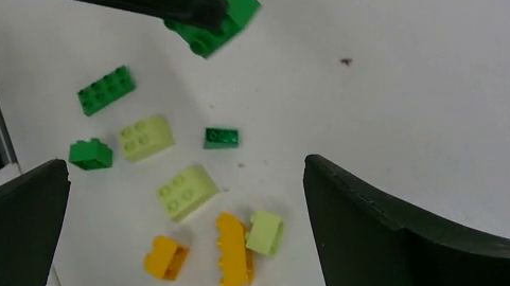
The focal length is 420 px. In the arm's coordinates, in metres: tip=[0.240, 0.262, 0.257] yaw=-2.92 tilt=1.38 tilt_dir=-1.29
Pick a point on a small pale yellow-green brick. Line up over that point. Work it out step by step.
Small pale yellow-green brick: pixel (147, 136)
Going straight down, the gripper lands at: (272, 264)
Offset right in the image ≈ -0.109 m
Offset up in the image ≈ 0.122 m
Image right, in the arm's axes = (cos(yaw), sin(yaw)) = (cos(-2.92), sin(-2.92)) = (-0.976, -0.220)
Image up, in the arm's axes = (-sin(yaw), cos(yaw)) = (0.220, -0.976)
Move = offset right × image right + offset up × image up = -0.109 × (-0.976, -0.220) + 0.122 × (0.220, -0.976) = (0.133, -0.095) m
Target = tip + move = (0.240, 0.262) + (0.133, -0.095) = (0.373, 0.167) m
Length of the move = √(0.133² + (-0.095)²) = 0.163 m
Lined up before moving (within 0.02 m)? 0.163 ≥ 0.02, so no
